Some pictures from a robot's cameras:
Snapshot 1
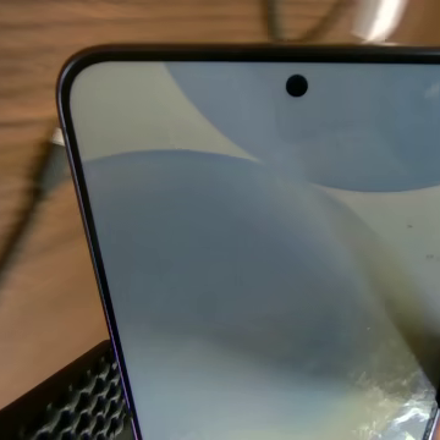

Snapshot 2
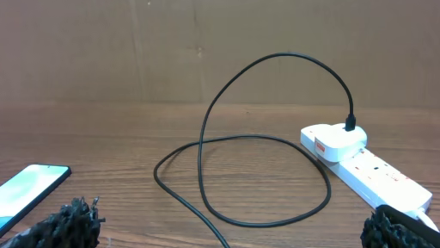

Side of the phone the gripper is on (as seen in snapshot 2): right
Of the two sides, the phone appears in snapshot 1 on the right.
